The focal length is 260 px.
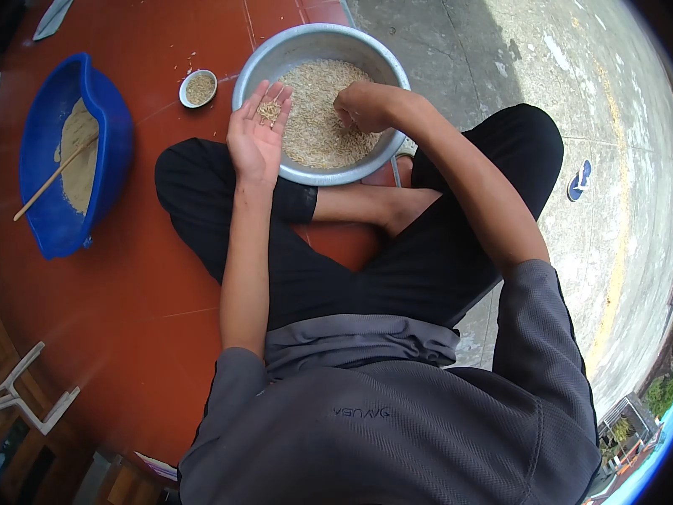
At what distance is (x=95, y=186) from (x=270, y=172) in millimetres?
322

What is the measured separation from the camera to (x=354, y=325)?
387 millimetres

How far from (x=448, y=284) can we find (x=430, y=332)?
81 mm

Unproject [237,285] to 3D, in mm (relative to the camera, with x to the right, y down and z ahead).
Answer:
(-143, 48, 354)

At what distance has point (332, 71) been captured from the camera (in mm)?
404

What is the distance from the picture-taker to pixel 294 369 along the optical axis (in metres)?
0.392

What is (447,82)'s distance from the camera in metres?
0.664

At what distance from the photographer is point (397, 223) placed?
1.502 feet

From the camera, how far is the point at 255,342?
37.4 cm

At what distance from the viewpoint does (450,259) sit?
38.4 cm

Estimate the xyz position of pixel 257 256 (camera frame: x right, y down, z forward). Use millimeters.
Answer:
(-115, 5, 365)

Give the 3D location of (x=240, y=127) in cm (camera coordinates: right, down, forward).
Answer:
(-12.7, -17.0, 30.3)

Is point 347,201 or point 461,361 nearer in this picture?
point 347,201

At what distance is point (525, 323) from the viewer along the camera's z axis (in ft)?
0.651

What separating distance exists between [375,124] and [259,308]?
1.024 feet

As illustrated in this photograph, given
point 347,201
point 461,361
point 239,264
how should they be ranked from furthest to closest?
1. point 461,361
2. point 347,201
3. point 239,264

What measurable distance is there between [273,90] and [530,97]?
1.002 m

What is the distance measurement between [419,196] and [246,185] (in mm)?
320

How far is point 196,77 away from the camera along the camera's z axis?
387 millimetres

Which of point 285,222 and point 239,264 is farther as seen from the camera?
point 285,222

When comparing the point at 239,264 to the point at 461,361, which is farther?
the point at 461,361

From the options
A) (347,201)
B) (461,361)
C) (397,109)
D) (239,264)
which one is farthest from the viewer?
(461,361)

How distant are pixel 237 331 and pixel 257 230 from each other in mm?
155
